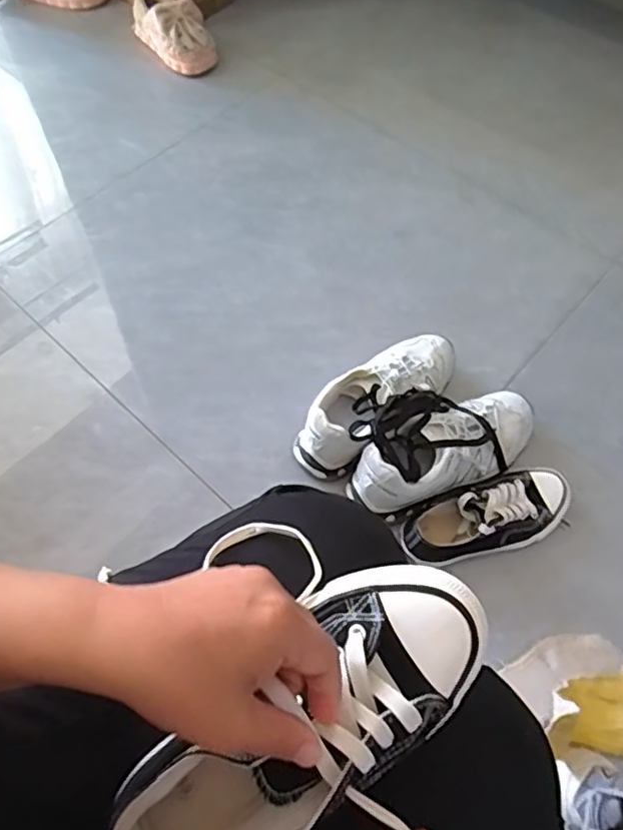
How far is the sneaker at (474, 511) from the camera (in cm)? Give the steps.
Edge pixels: (407, 551), (570, 489)
Physical size across the line of sight ≈ 22.7 cm
Size in the image = √((570 − 407)² + (551 − 489)²) = 174 px
Focal length ≈ 610 px
Depth = focal length × physical size ÷ size in the image = 610 × 22.7 ÷ 174 = 79.6 cm
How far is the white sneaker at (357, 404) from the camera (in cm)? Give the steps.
Edge pixels: (298, 462), (445, 338)
Physical size across the line of sight ≈ 26.9 cm
Size in the image = √((445 − 298)² + (462 − 338)²) = 192 px
Depth = focal length × physical size ÷ size in the image = 610 × 26.9 ÷ 192 = 85.5 cm
